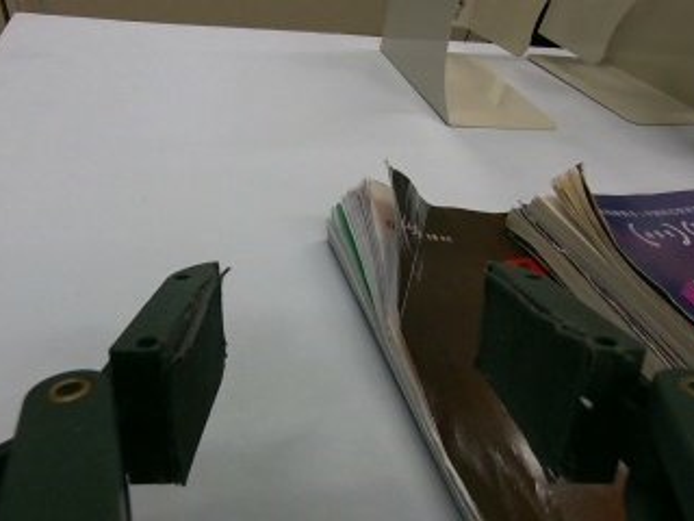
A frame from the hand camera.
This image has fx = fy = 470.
Which is at less depth: point (263, 446) or the dark brown magazine at (445, 294)?
=> point (263, 446)
Distance from camera to point (313, 87): does it exceed 6.6 inches? Reply YES or NO.
=> YES
please estimate depth for point (443, 42)
[inches]
=> approx. 11.6 inches
